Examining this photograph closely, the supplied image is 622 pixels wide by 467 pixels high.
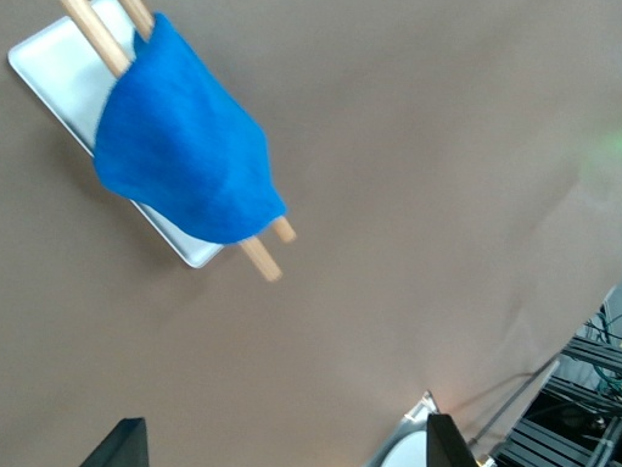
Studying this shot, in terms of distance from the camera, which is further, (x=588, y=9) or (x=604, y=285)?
(x=604, y=285)

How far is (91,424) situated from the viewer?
1.494ft

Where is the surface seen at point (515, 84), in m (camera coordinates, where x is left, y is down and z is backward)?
(-0.326, -0.237, -0.749)

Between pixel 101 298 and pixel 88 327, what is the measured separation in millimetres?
30

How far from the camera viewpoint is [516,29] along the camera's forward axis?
730 mm

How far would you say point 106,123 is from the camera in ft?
1.066

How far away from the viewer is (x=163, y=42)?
1.077ft

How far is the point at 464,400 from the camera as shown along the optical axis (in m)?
0.802

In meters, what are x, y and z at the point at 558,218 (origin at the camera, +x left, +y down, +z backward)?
(-0.469, -0.028, -0.883)

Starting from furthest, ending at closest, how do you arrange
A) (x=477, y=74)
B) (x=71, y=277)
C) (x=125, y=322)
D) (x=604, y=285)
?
(x=604, y=285) > (x=477, y=74) > (x=125, y=322) > (x=71, y=277)

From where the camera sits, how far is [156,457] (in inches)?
19.60

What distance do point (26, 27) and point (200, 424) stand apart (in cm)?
41.7

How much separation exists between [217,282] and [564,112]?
0.702m

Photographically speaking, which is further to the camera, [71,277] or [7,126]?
[71,277]

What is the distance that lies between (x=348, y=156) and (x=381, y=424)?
0.398m

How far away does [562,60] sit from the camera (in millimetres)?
814

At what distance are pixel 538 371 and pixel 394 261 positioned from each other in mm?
498

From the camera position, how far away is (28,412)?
42.2 cm

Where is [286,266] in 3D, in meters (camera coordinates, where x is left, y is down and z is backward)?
(0.028, 0.039, -0.557)

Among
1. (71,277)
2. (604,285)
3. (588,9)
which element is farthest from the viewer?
(604,285)

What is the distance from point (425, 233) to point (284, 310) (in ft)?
0.815

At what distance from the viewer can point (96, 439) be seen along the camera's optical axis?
1.508ft
